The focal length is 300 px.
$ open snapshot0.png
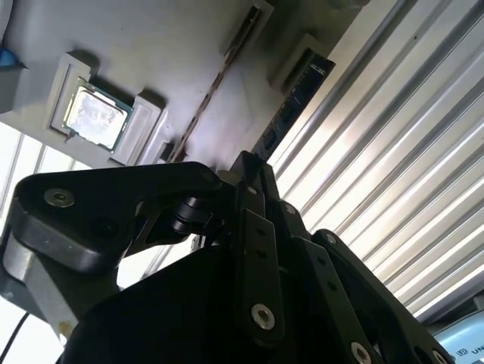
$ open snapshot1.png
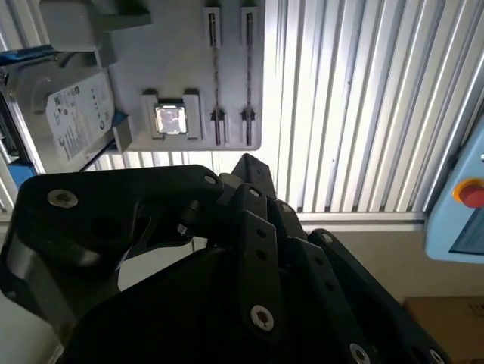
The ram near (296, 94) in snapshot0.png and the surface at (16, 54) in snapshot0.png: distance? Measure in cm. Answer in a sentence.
The ram near (296, 94) in snapshot0.png and the surface at (16, 54) in snapshot0.png sit about 17.6 cm from each other.

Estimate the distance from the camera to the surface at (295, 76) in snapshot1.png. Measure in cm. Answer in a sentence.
The camera sees the surface at (295, 76) in snapshot1.png at a depth of 33.7 cm.

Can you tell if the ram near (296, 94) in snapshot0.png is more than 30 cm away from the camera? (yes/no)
No

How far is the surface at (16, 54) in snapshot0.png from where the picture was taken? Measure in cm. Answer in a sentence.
From where the picture was taken, the surface at (16, 54) in snapshot0.png is about 18.4 cm away.

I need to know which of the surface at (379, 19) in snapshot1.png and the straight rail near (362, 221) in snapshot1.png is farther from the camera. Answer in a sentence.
Measured from the camera, the farther of the surface at (379, 19) in snapshot1.png and the straight rail near (362, 221) in snapshot1.png is the straight rail near (362, 221) in snapshot1.png.

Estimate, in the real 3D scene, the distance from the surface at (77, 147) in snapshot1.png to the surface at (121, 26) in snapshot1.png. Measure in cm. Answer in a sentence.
Between the surface at (77, 147) in snapshot1.png and the surface at (121, 26) in snapshot1.png, the distance is 11.3 cm.

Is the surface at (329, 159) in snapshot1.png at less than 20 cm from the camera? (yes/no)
No

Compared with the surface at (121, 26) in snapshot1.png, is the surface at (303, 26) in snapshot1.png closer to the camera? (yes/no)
No

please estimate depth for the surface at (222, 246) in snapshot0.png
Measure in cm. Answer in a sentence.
The surface at (222, 246) in snapshot0.png has a depth from the camera of 9.0 cm.

